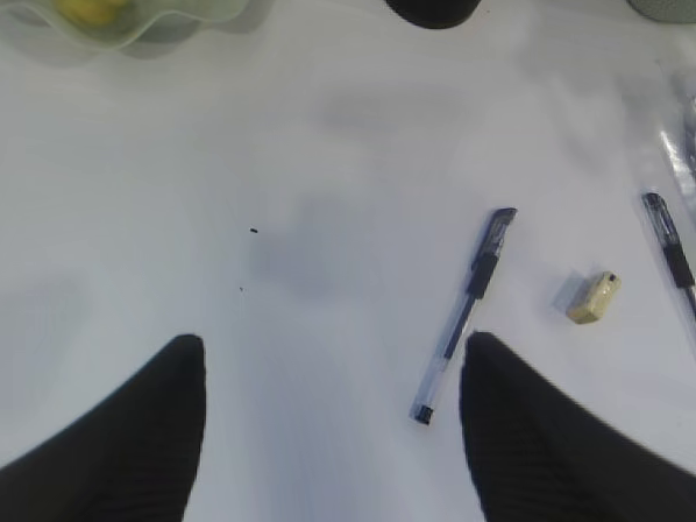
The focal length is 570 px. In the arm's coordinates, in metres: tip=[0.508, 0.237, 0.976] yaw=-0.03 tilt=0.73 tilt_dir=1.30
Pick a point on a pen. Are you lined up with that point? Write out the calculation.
Pen: at (462, 314)
Spot straight below the gripper: (248, 402)
Offset right in the image ≈ 0.127 m
Offset up in the image ≈ 0.054 m
Image right, in the arm's axes = (cos(yaw), sin(yaw)) = (cos(-0.03), sin(-0.03)) = (1.000, -0.030)
Image up, in the arm's axes = (-sin(yaw), cos(yaw)) = (0.030, 1.000)
Move = offset right * image right + offset up * image up = 0.127 * (1.000, -0.030) + 0.054 * (0.030, 1.000) = (0.129, 0.050) m
New position = tip + move = (0.508, 0.237) + (0.129, 0.050) = (0.637, 0.287) m
Distance to move = sqrt(0.129^2 + 0.050^2) = 0.138 m
Lined up (within 0.02 m)? 0.138 >= 0.02, so no
